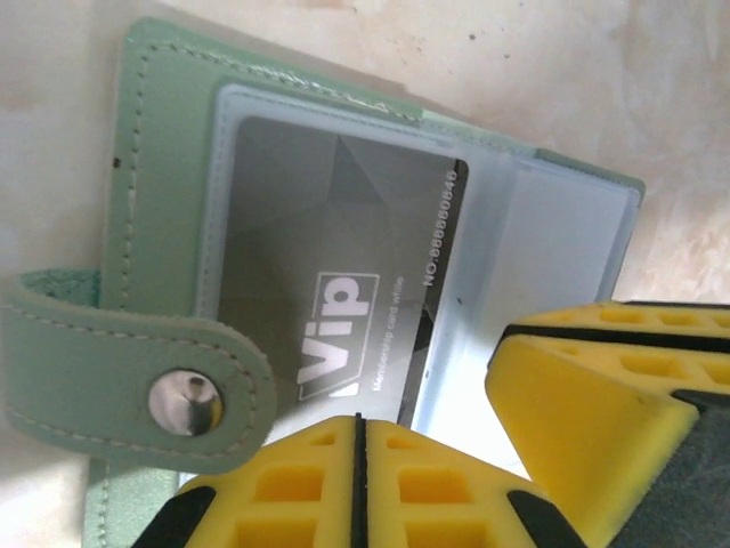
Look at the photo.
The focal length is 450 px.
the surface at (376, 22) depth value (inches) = 3.6
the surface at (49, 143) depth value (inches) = 2.8
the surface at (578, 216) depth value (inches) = 5.4
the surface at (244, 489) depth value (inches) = 2.5
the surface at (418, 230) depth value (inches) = 4.1
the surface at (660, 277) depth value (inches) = 7.4
